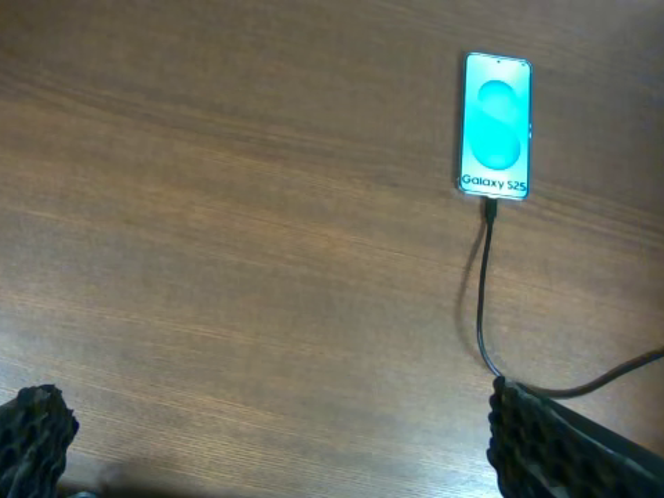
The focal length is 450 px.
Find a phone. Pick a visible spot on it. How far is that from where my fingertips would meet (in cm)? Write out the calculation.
Where the fingertips would meet: pixel (280, 408), depth ~ 9.5 cm
Phone: pixel (497, 119), depth ~ 44.3 cm
Forward = object depth - fingertip depth = 44.3 - 9.5 = 34.8 cm
Right of the fingertips ~ 21.2 cm
Down from the fingertips ~ -16.2 cm
Total distance = sqrt(forward**2 + right**2 + down**2) = sqrt(34.8**2 + 21.2**2 + (-16.2)**2) = 43.9 cm
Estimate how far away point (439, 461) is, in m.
0.397
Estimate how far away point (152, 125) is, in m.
0.413
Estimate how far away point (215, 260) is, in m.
0.401
